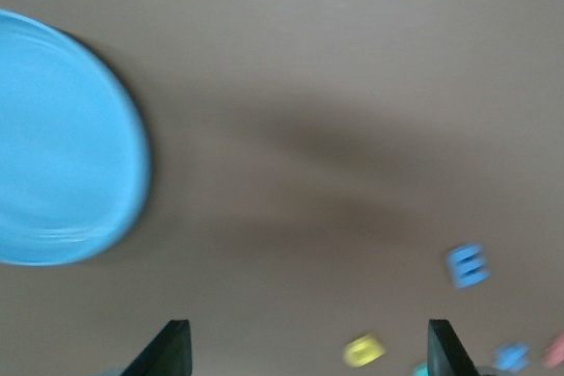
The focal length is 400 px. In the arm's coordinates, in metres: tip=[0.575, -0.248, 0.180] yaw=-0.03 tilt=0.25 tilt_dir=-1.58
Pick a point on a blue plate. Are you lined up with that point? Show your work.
Blue plate: pixel (62, 139)
Spot straight below the gripper: (321, 175)
Gap right in the image ≈ -0.208 m
Gap up in the image ≈ 0.036 m
Image right, in the arm's axes = (cos(yaw), sin(yaw)) = (cos(-0.03), sin(-0.03)) = (1.000, -0.030)
Image up, in the arm's axes = (-sin(yaw), cos(yaw)) = (0.030, 1.000)
Move = gap right × image right + gap up × image up = -0.208 × (1.000, -0.030) + 0.036 × (0.030, 1.000) = (-0.207, 0.042) m
Goal = tip + move = (0.575, -0.248) + (-0.207, 0.042) = (0.368, -0.206) m
Length of the move = √((-0.207)² + 0.042²) = 0.211 m
Lined up (within 0.02 m)? 0.211 ≥ 0.02, so no
